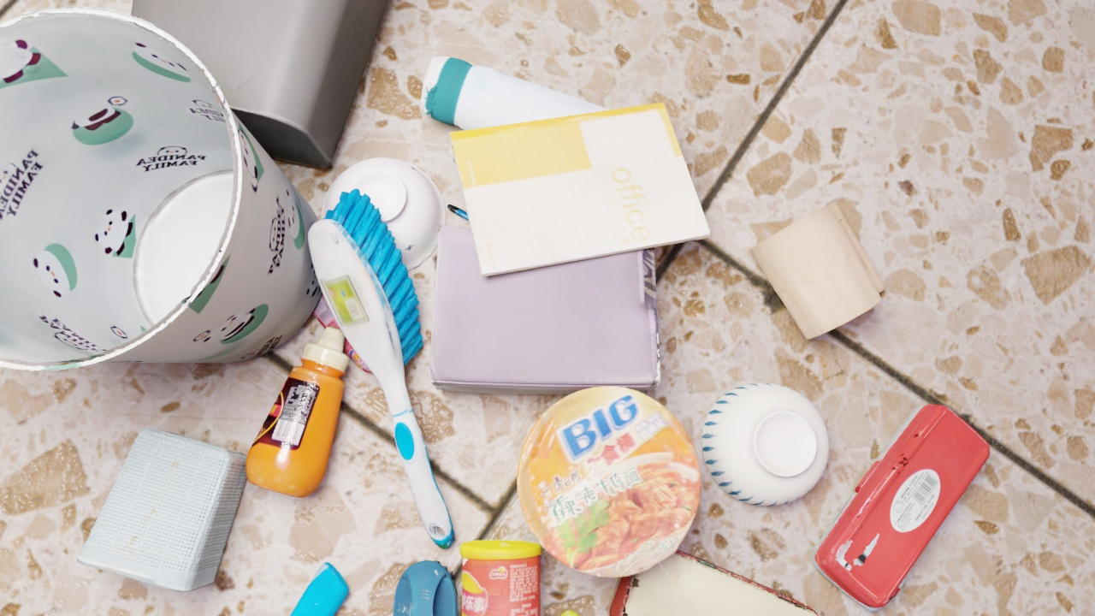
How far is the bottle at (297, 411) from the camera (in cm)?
68.8
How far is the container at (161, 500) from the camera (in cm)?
65.2
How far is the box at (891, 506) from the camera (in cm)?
74.5
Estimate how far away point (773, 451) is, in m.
0.692
